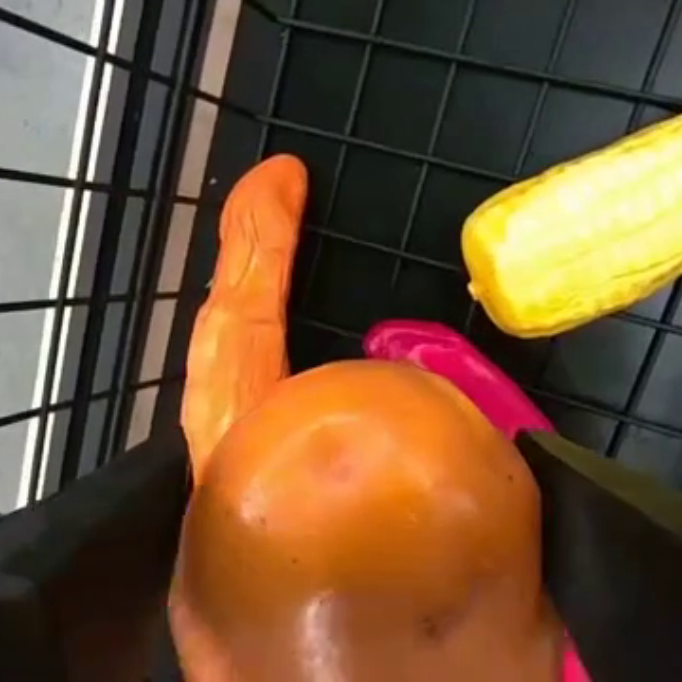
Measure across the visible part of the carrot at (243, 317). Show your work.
Actual span ≈ 2.6 cm
Edges: (197, 312), (286, 322)
Span in pixels = √((286 − 197)² + (322 − 312)²) = 90 px
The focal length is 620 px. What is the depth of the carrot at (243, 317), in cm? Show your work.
Depth = focal length × actual span ÷ span in pixels = 620 × 2.6 ÷ 90 = 17.9 cm
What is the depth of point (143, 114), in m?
0.18
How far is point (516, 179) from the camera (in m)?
0.17
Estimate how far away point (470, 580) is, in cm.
7.9
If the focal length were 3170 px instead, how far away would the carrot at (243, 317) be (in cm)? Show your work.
Depth = focal length × actual span ÷ span in pixels = 3170 × 2.6 ÷ 90 = 91.6 cm
